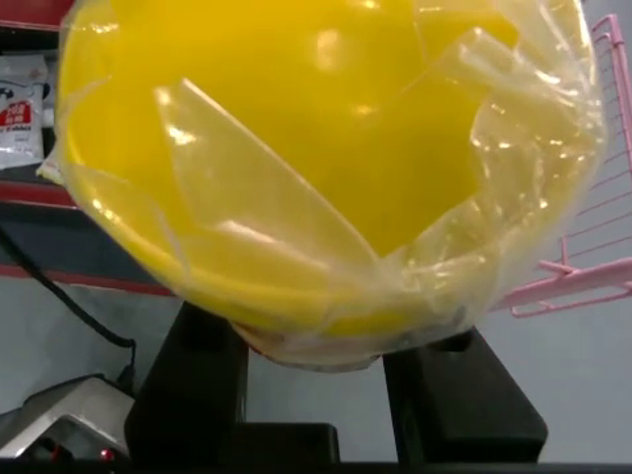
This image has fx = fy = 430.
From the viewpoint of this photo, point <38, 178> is 0.73 m away.
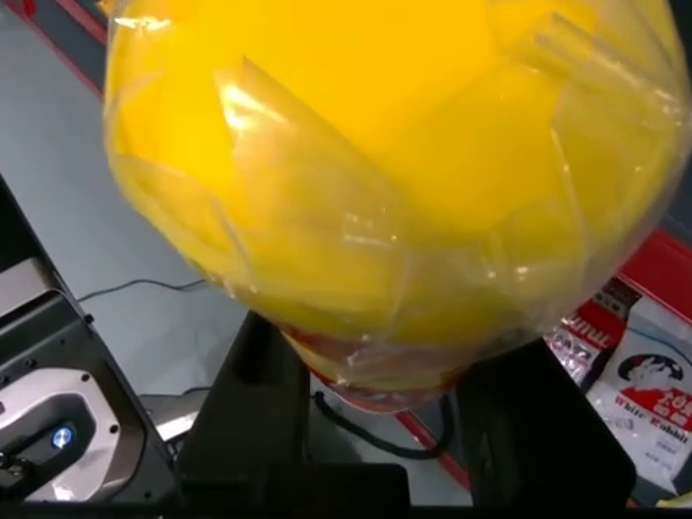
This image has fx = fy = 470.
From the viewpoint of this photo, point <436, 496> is 1.02 m away.
